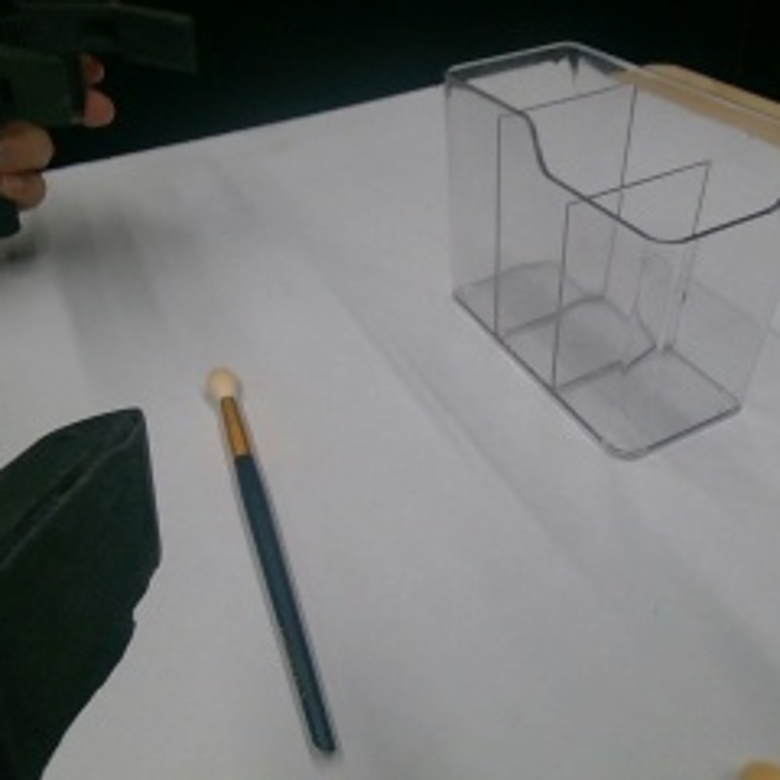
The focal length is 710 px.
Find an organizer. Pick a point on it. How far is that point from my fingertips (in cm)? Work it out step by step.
Where the fingertips would meet: pixel (463, 444), depth ≈ 11.2 cm
Organizer: pixel (632, 186), depth ≈ 22.9 cm
Forward = object depth - fingertip depth = 22.9 - 11.2 = 11.7 cm
Right of the fingertips ≈ 6.4 cm
Down from the fingertips ≈ -7.5 cm
Total distance = √(forward² + right² + down²) = √(11.7² + 6.4² + (-7.5)²) = 15.3 cm
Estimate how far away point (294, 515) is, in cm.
24.0
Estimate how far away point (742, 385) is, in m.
0.255
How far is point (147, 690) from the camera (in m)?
0.195
